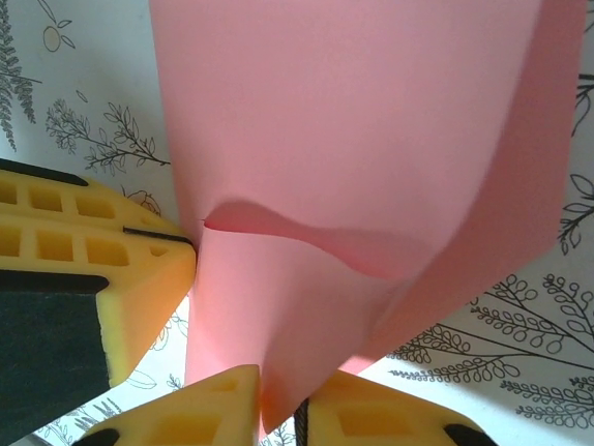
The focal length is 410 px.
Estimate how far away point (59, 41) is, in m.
0.13
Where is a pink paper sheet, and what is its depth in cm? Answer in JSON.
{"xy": [352, 128], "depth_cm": 9.2}
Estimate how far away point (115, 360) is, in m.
0.10
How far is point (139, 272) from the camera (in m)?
0.10
